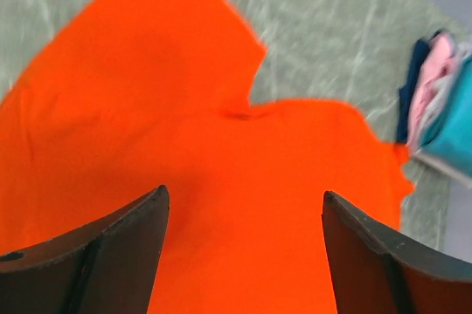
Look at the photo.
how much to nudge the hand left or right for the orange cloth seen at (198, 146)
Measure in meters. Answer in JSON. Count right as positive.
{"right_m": -0.057}

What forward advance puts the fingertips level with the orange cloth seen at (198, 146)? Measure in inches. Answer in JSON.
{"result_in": 5.8}

